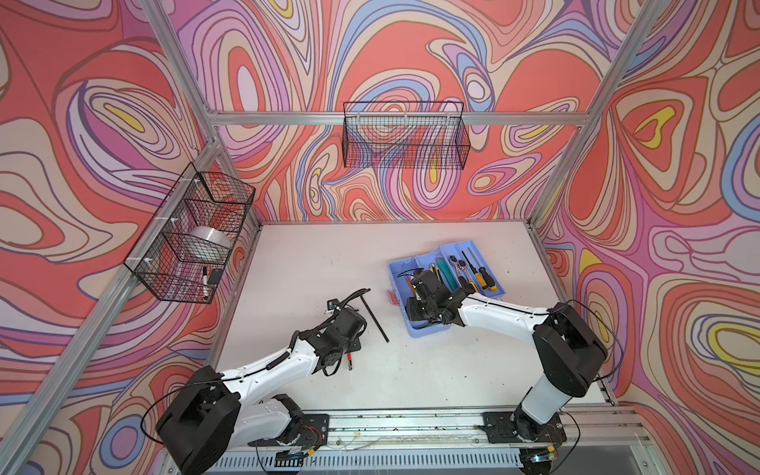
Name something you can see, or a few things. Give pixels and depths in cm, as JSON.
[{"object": "black yellow ratchet wrench", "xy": [462, 264], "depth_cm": 94.9}, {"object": "aluminium front rail", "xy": [344, 429], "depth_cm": 76.1}]
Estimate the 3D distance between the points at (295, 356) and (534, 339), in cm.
42.5
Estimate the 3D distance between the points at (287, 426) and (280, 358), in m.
0.214
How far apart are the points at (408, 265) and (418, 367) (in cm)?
34.3
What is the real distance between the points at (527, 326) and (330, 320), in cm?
42.5
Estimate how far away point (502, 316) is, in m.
0.550
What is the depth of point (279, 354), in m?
0.538
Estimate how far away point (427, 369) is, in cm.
85.1
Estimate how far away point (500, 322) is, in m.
0.559
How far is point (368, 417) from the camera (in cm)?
78.0
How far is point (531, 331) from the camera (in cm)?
49.2
